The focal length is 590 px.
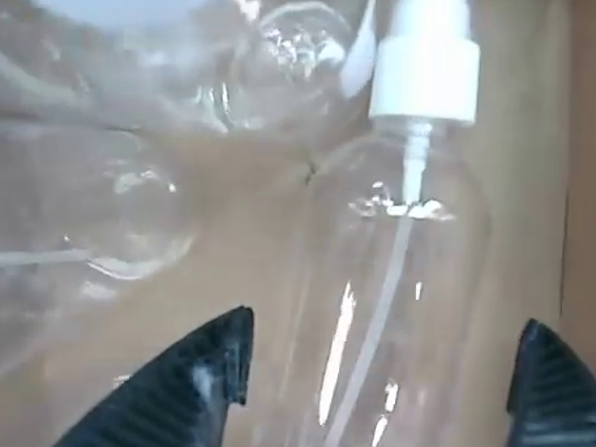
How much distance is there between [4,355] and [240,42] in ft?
0.33

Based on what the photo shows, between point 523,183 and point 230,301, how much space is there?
8.1 centimetres

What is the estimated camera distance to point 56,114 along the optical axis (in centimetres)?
16.1

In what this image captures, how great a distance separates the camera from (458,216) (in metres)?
0.15

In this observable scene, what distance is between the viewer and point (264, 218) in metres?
0.15

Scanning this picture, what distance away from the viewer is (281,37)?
0.15m

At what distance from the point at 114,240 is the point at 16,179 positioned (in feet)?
0.10

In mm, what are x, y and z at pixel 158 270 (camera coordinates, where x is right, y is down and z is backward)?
(-38, 13, -159)

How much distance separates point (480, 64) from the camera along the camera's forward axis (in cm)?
14.4

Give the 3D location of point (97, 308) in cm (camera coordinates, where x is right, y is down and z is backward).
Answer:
(-5.5, 2.3, -16.3)

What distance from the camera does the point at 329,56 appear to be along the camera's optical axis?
0.15 metres

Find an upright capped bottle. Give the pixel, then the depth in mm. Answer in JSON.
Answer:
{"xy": [395, 256], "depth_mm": 151}

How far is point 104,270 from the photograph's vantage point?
0.16 meters

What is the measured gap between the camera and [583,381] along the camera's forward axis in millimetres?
101

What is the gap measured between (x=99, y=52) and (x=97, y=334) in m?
0.08

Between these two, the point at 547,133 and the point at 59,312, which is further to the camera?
the point at 59,312
